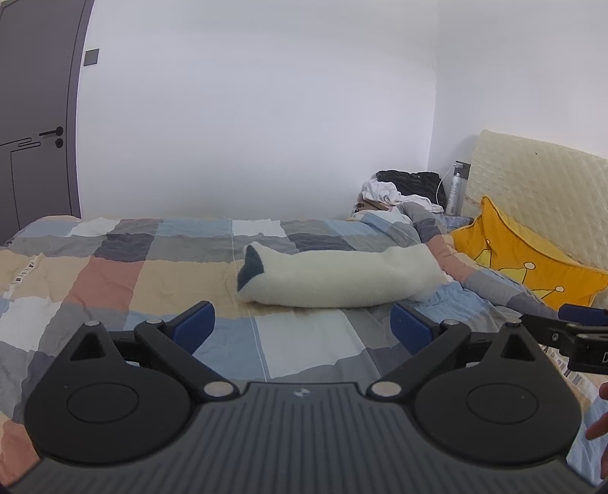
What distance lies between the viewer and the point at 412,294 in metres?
0.603

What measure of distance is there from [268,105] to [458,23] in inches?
49.18

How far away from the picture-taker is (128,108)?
110.4 cm

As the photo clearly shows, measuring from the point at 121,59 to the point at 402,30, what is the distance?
61.04 inches

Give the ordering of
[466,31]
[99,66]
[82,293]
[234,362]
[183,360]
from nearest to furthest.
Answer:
[183,360], [234,362], [82,293], [99,66], [466,31]

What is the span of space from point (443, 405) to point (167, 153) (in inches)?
58.56

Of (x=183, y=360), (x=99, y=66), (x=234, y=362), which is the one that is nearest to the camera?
(x=183, y=360)

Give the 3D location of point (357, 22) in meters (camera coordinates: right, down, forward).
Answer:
(0.256, -1.179, 1.213)

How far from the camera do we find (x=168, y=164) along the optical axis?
1.279m

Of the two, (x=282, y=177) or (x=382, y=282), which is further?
(x=282, y=177)

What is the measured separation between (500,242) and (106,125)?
1.770 m

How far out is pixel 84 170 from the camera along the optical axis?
1.145 m

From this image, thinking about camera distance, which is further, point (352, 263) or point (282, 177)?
point (282, 177)

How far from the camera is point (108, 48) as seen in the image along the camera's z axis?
36.40 inches

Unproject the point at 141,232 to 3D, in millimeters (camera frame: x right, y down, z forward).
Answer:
(-580, -26, 863)

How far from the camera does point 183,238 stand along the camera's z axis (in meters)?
0.858

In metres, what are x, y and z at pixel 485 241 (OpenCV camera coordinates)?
(0.562, 0.004, 0.805)

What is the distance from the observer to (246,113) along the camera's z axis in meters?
1.288

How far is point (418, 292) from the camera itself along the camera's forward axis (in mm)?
605

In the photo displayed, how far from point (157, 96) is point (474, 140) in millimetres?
1585

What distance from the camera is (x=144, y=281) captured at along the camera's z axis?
610mm

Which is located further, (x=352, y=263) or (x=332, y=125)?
(x=332, y=125)

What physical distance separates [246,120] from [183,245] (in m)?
0.778
